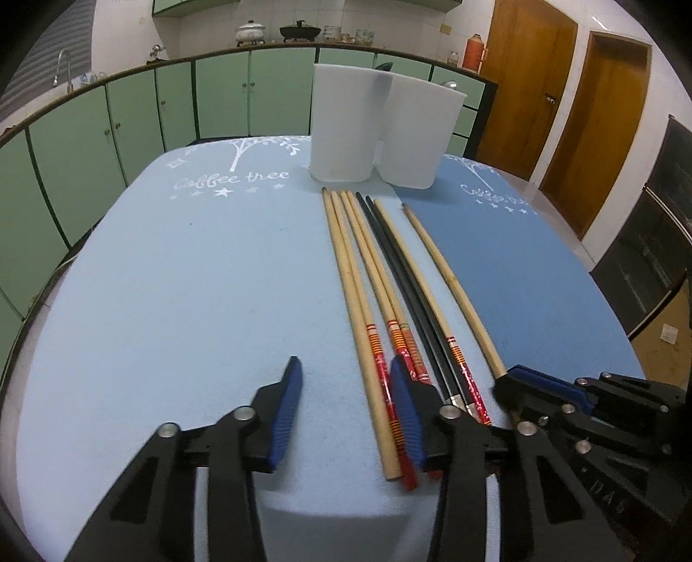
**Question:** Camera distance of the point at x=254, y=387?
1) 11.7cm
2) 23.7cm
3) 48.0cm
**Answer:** 1

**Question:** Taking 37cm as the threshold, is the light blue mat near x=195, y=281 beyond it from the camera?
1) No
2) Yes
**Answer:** 1

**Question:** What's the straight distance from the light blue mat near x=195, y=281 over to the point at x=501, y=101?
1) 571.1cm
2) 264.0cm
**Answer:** 2

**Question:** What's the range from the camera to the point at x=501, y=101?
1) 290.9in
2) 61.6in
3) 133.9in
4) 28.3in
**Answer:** 2

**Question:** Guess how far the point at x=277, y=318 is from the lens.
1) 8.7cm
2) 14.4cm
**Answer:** 2

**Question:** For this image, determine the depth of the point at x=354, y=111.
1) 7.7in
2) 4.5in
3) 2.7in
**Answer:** 1

